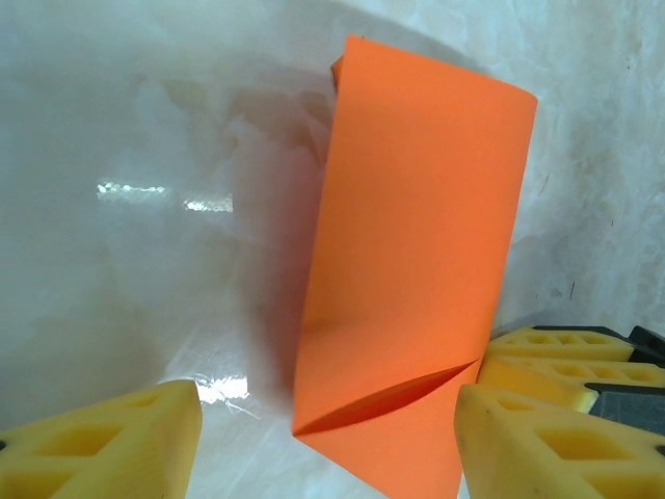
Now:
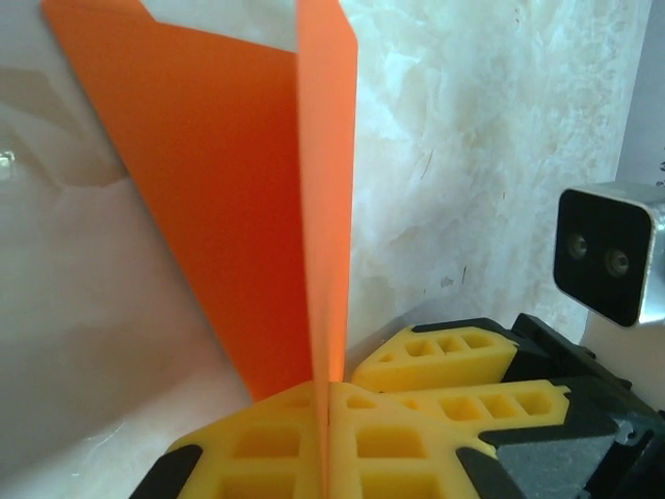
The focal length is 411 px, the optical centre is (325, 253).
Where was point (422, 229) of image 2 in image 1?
[537, 239]
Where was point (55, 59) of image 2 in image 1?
[332, 87]
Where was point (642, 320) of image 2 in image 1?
out of view
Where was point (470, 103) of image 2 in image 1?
[583, 136]
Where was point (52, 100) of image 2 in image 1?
[327, 111]
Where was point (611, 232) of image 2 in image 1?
out of view
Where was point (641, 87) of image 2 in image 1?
out of view
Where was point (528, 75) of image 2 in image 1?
[638, 115]
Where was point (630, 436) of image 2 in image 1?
out of view
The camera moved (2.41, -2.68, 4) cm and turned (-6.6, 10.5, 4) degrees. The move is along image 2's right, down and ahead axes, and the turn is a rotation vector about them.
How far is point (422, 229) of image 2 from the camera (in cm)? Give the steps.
Same point in image 1: (537, 239)
Lens distortion: small
With the camera's turn undone = (537, 239) rotated by (6.6, -10.5, -4) degrees = (448, 182)
Disparity in y = 182 - 229 = -47 px
Pixels from centre = 182 - 253 = -71 px
Depth = (focal length × move down - pixels from centre × move ahead) / disparity = (411 × (-2.68) - (-71) × 4) / (-47) = (-1101.48 - (-284)) / (-47) = -817.48 / (-47) = 17.4 cm
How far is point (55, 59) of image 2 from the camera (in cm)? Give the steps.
Same point in image 1: (332, 87)
Lens distortion: small
With the camera's turn undone = (332, 87) rotated by (6.6, -10.5, -4) degrees = (240, 28)
Disparity in x = 240 - 55 = 185 px
Pixels from centre = 240 - 325 = -85 px
Depth = (focal length × move right - pixels from centre × move ahead) / disparity = (411 × 2.41 - (-85) × 4) / 185 = (990.51 - (-340)) / 185 = 1330.51 / 185 = 7.2 cm
